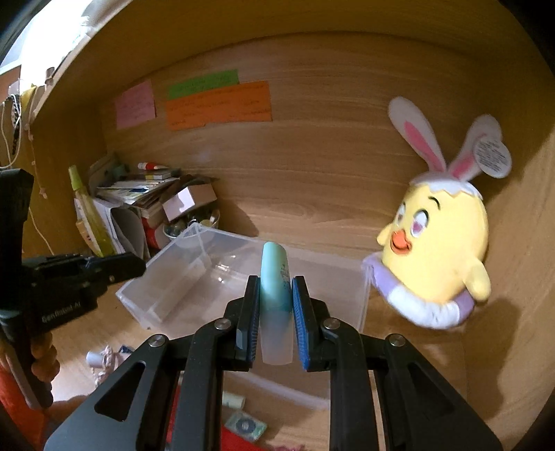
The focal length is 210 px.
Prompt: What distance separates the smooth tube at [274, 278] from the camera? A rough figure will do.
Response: 11 cm.

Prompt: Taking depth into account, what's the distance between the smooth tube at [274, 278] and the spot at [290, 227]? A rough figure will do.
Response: 28 cm.

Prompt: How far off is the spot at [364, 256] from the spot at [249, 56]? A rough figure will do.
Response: 38 cm.

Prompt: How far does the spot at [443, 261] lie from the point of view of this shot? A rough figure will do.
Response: 16 cm.

